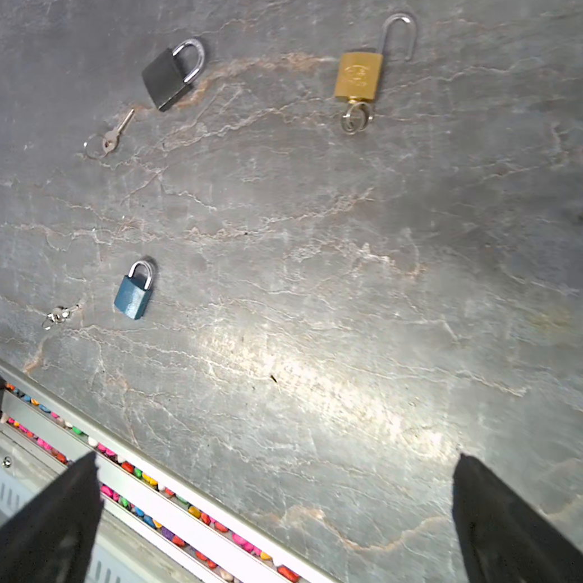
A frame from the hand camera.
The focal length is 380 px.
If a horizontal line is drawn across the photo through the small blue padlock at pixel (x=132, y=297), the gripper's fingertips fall below it.
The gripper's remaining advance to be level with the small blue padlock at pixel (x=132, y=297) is 19.0 cm.
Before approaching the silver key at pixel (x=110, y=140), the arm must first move 13.1 cm to the left and 3.2 cm up.
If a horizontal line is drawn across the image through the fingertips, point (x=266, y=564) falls below it.
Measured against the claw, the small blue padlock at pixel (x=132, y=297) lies left.
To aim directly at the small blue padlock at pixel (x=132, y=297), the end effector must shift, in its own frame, down.
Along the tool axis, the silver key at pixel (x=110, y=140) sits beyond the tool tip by 25.8 cm.
